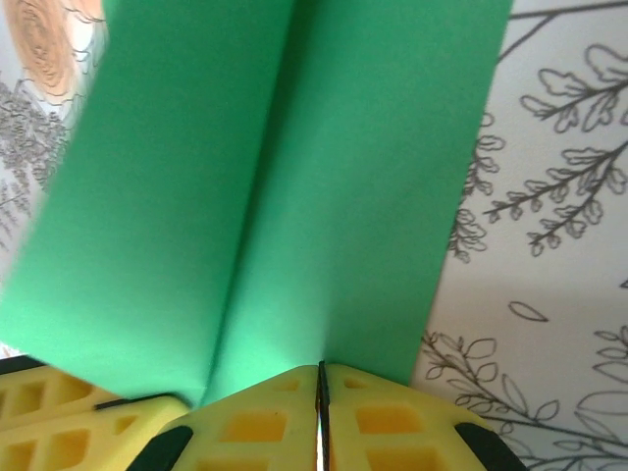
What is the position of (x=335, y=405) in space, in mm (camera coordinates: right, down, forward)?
(3, 31, 69)

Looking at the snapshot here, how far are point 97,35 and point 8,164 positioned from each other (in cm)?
11.8

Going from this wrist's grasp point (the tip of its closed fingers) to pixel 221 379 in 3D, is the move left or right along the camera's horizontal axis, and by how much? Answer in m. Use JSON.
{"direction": "left", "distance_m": 0.030}

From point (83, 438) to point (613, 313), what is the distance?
5.14 inches

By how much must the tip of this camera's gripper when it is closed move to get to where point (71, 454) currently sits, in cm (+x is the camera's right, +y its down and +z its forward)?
(-7.0, 2.6, 1.3)

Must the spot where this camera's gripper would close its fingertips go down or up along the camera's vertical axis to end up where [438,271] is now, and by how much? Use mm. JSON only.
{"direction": "up", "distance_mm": 29}

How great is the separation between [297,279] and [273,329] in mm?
18

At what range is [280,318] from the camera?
0.304 ft

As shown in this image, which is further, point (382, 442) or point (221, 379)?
point (221, 379)

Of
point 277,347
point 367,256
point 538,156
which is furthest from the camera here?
point 277,347

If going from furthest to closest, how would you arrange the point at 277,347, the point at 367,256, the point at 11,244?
the point at 11,244 → the point at 277,347 → the point at 367,256

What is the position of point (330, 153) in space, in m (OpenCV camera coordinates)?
(0.002, -0.015, 0.072)

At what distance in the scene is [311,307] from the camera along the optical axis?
8.6 cm

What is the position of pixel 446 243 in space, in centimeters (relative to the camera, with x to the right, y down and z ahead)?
(2.2, 0.1, 6.5)

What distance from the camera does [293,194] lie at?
8.0cm

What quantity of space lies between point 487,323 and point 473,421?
0.054ft

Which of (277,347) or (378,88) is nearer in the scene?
(378,88)

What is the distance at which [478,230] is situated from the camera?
0.061 meters

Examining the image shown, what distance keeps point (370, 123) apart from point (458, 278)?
3.1 cm

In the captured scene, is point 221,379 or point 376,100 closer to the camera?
point 376,100

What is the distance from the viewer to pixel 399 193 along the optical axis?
67mm

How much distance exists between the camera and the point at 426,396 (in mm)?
71

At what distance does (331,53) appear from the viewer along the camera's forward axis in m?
0.066

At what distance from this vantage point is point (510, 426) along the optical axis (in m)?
0.070

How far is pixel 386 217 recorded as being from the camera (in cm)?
7.0

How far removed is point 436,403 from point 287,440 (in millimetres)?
28

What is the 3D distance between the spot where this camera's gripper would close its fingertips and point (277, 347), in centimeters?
1.4
